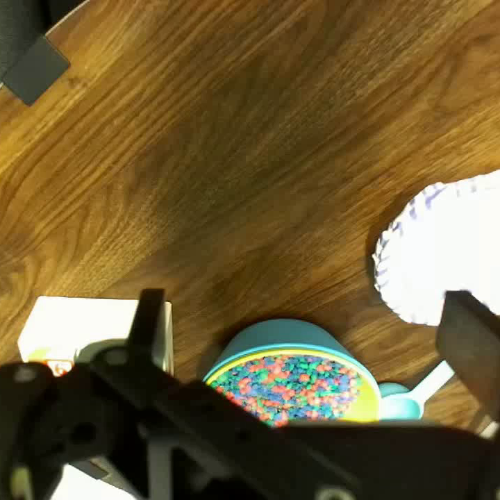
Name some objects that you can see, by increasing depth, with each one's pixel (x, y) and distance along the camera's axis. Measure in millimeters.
1. teal bowl: [293, 338], 452 mm
2. white box: [58, 332], 469 mm
3. teal measuring spoon: [398, 403], 548 mm

